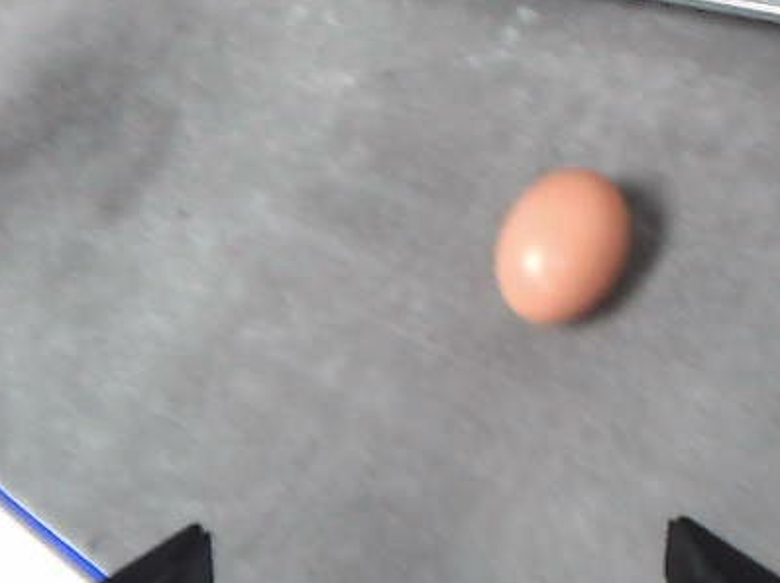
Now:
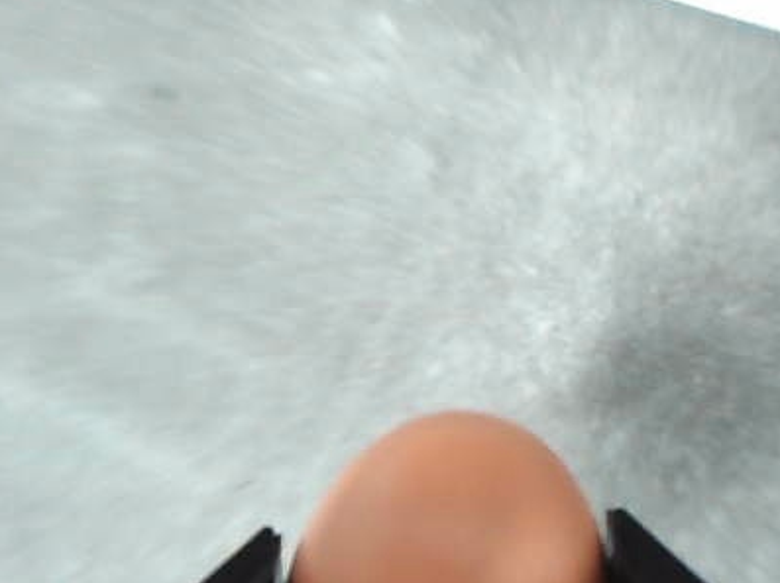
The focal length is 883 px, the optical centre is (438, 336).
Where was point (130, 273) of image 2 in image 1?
[357, 162]
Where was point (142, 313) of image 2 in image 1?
[360, 181]
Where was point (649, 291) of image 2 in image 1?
[639, 151]
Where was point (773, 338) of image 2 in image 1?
[705, 169]
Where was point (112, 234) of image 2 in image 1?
[351, 144]
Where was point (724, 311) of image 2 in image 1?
[680, 158]
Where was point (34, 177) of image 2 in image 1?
[314, 119]
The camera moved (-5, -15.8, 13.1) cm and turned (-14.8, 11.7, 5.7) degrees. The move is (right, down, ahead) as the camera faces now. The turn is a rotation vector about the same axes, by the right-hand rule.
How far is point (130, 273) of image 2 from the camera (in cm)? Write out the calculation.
Match in image 1: (357, 162)
Lens distortion: small
Without the rotation = (357, 162) rotated by (14.8, -11.7, -5.7) degrees = (120, -88)
Shift in y = -88 - 273 = -361 px
Pixels from centre = -88 - 336 = -424 px
Depth = (focal length · move down - pixels from centre · move ahead) / shift = (883 · (-15.8) - (-424) · 13.1) / (-361) = (-13951.4 - (-5554.4)) / (-361) = -8397 / (-361) = 23.3 cm
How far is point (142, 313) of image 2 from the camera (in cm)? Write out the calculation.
Match in image 1: (360, 181)
Lens distortion: small
Without the rotation = (360, 181) rotated by (14.8, -11.7, -5.7) degrees = (127, -65)
Shift in y = -65 - 313 = -378 px
Pixels from centre = -65 - 336 = -401 px
Depth = (focal length · move down - pixels from centre · move ahead) / shift = (883 · (-15.8) - (-401) · 13.1) / (-378) = (-13951.4 - (-5253.1)) / (-378) = -8698.3 / (-378) = 23.0 cm
